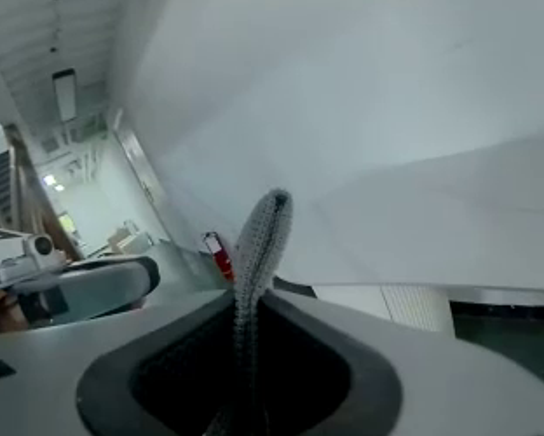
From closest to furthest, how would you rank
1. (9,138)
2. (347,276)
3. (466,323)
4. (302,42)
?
(347,276) → (302,42) → (466,323) → (9,138)

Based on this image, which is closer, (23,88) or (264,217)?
(264,217)

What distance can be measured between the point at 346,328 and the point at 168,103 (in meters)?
2.112

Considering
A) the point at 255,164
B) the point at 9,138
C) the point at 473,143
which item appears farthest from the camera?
the point at 9,138

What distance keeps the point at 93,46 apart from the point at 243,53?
1947 millimetres

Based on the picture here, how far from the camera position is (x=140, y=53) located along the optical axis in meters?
1.686

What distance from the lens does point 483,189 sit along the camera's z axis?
0.539 metres

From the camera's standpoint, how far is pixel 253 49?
102.4 centimetres

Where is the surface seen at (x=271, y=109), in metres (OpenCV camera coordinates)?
(0.000, -0.516, 1.175)

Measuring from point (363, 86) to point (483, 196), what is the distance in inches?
21.51

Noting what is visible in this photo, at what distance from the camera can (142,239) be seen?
455.8 centimetres

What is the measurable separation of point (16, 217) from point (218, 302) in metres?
1.804

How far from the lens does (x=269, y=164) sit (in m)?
1.424

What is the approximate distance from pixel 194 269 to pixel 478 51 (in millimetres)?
2977

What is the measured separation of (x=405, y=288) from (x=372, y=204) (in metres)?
0.275

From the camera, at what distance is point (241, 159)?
61.77 inches

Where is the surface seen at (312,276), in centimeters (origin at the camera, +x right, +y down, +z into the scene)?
(9.5, 13.7, 62.5)

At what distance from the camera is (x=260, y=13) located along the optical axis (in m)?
0.879

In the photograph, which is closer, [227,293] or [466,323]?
[227,293]

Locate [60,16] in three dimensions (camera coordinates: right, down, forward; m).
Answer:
(-1.588, -1.407, 1.206)

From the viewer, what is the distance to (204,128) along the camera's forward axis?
5.389 ft

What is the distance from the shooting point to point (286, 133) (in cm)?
120.3

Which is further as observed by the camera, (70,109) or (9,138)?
(70,109)
